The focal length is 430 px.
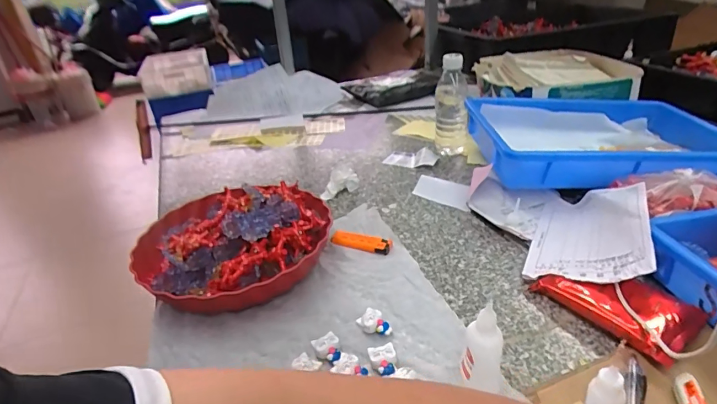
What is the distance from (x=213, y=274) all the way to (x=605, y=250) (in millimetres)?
446

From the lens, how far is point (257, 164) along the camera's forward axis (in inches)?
32.31

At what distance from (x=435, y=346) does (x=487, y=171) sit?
12.41 inches

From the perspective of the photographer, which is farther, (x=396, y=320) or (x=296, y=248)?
(x=296, y=248)

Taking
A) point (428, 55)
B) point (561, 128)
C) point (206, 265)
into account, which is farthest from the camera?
point (428, 55)

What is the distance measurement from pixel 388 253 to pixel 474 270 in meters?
0.11

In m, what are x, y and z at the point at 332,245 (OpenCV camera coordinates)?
(-0.035, 0.058, 0.580)

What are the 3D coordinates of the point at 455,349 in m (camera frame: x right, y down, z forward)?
(0.094, 0.143, 0.417)

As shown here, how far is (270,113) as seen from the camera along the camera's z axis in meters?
1.09

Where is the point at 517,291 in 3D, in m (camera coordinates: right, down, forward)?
(0.179, 0.100, 0.482)

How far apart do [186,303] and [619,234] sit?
48.2 centimetres

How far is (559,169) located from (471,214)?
0.13m

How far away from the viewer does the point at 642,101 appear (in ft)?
2.58

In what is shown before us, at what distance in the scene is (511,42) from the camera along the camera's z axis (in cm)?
107.4

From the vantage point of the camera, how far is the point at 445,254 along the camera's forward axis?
0.55m

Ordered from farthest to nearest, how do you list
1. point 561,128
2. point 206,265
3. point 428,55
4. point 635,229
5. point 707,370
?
point 428,55 > point 561,128 > point 206,265 > point 635,229 > point 707,370

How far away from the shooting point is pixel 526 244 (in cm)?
54.4

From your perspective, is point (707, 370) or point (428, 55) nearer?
point (707, 370)

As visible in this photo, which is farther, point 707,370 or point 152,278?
point 152,278

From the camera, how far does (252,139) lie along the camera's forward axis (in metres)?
0.94

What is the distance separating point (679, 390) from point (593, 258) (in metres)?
0.16

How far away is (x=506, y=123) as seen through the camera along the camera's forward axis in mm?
787

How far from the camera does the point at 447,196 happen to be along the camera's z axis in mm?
662
